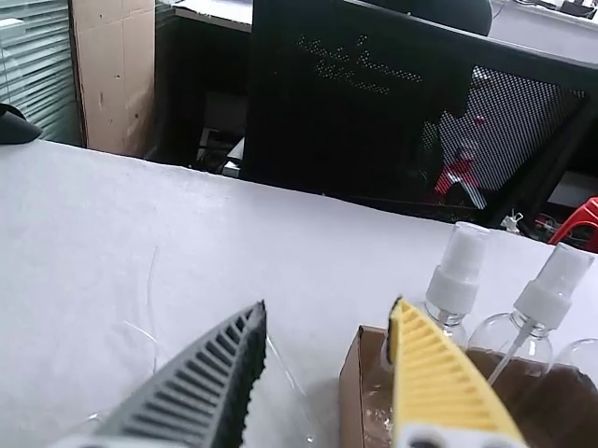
Camera distance of the spot at pixel (x=253, y=245) (cm)? Format: JSON Answer: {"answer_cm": 49.2}
Give the depth of the spot at pixel (x=300, y=118) relative to the camera. Measure in cm. Format: JSON Answer: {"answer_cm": 72.6}
From the camera, how far is the spot at pixel (x=285, y=91) (cm)? Format: JSON Answer: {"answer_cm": 69.8}
